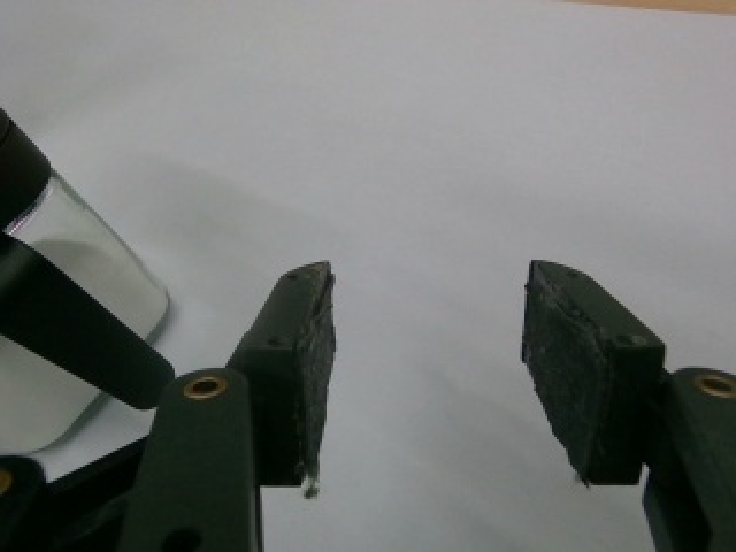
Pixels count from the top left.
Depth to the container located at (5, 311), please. Approximately 11.0 cm.
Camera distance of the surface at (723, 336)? Approximately 13.8 cm.
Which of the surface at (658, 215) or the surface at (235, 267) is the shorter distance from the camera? The surface at (658, 215).
